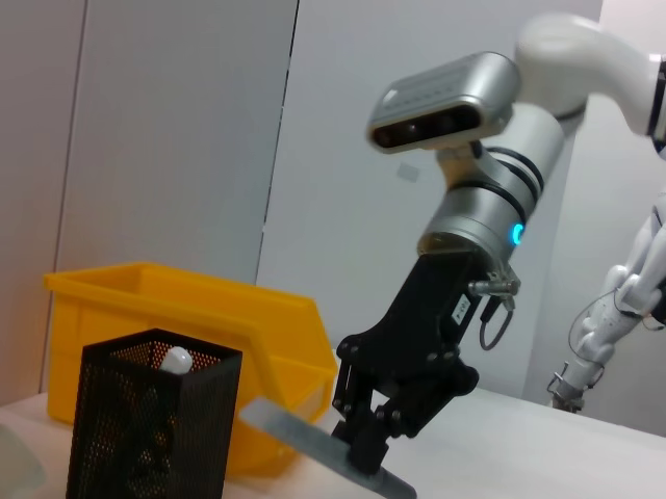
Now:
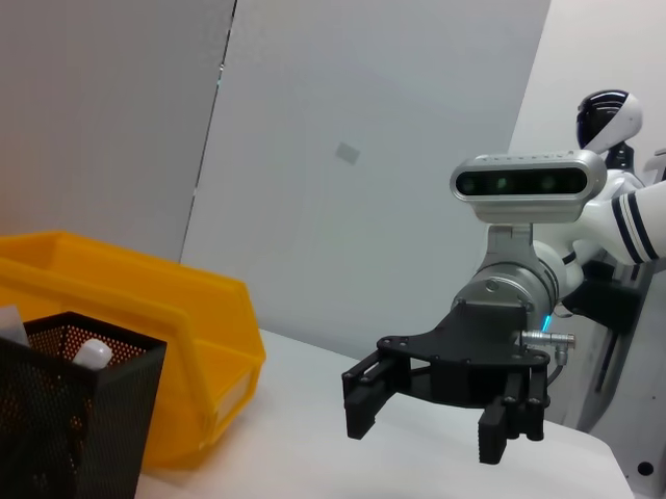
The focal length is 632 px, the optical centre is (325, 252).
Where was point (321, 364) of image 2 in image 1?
hidden
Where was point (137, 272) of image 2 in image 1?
[215, 295]
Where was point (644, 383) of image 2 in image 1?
out of view
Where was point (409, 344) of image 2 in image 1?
moved
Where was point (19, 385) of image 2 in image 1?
[114, 392]
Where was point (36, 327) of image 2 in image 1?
[127, 343]
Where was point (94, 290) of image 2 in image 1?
[176, 309]
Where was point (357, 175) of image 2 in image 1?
[419, 193]
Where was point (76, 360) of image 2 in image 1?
[162, 367]
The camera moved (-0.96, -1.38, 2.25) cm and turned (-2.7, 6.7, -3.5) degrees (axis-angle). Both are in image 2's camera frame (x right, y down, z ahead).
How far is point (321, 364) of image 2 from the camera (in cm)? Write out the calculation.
In image 1: hidden, so can't triangulate
Estimated depth ≈ 78.6 cm
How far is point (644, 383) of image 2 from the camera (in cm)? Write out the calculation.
In image 1: out of view, so can't triangulate
Estimated depth ≈ 195.7 cm
